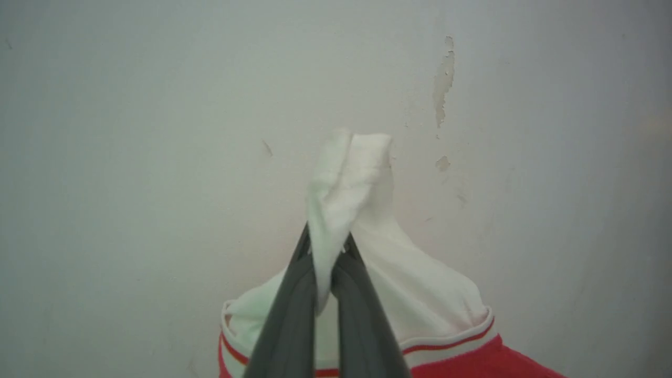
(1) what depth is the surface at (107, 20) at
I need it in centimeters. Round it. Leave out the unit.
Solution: 19
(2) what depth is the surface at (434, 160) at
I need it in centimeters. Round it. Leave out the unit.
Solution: 26
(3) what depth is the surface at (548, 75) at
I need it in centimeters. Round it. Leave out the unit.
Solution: 28
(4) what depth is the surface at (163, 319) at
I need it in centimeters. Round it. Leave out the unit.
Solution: 22
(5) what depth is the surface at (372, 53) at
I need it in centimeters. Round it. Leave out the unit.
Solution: 24
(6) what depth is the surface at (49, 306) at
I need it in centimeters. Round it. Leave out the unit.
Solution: 20
